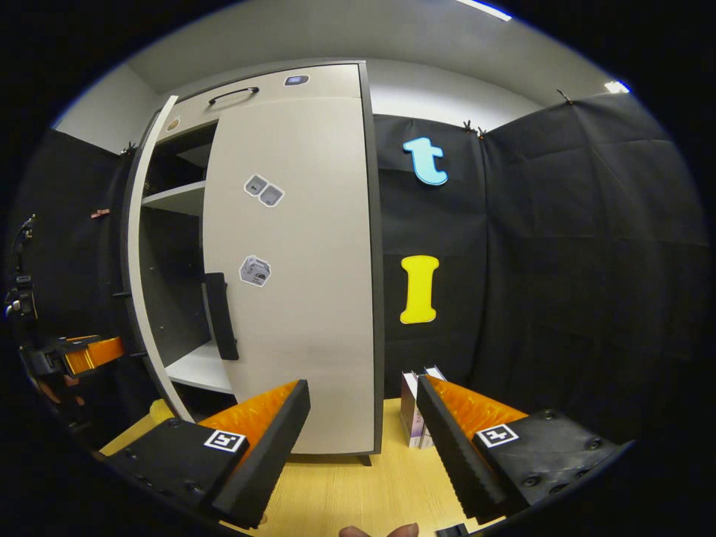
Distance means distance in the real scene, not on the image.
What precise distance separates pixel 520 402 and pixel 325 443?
95.1 cm

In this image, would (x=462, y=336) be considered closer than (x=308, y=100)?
No

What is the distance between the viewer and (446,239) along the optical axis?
1.022 metres

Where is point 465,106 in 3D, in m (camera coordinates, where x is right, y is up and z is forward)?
(0.663, 1.148, 1.043)

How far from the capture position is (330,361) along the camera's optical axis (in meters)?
0.348

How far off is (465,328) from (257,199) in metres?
1.123

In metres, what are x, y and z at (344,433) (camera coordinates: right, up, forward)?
(-0.027, -0.370, 0.366)

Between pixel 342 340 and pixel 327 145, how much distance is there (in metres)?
0.344

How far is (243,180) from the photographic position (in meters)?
0.314

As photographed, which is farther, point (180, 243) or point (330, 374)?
point (180, 243)

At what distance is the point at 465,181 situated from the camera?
1.016m

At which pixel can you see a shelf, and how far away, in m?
(176,197), 0.363 m

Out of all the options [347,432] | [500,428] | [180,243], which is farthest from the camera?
[180,243]

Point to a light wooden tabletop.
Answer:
[356, 492]

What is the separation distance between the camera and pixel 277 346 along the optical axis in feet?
1.104

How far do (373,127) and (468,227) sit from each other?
2.848 feet

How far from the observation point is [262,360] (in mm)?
335

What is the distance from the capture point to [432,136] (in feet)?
3.225

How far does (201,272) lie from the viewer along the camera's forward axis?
0.640m
